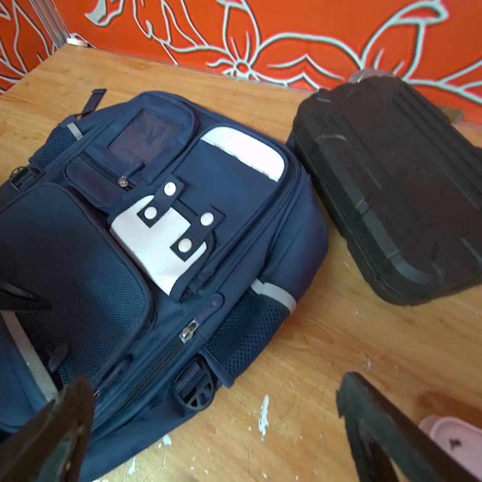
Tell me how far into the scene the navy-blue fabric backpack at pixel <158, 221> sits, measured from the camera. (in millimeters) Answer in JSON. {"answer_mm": 287}
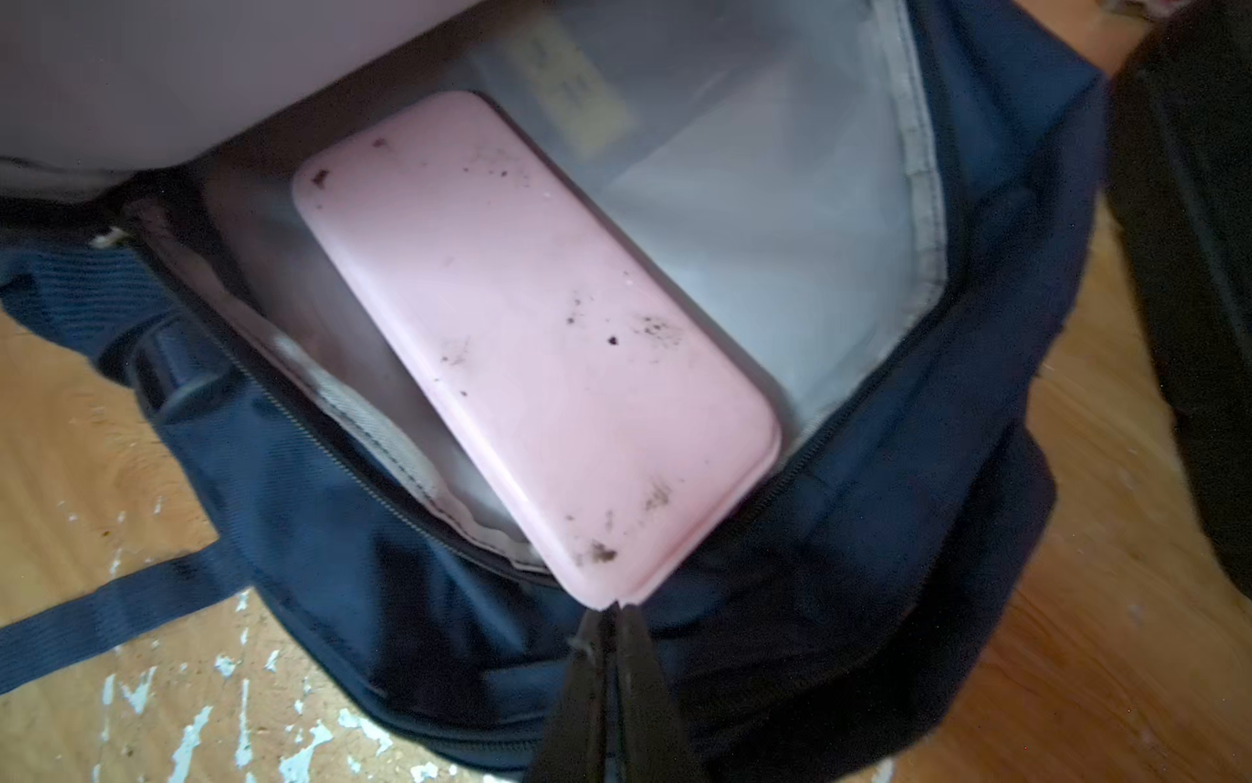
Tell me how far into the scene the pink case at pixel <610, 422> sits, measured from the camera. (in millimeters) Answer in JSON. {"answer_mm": 143}
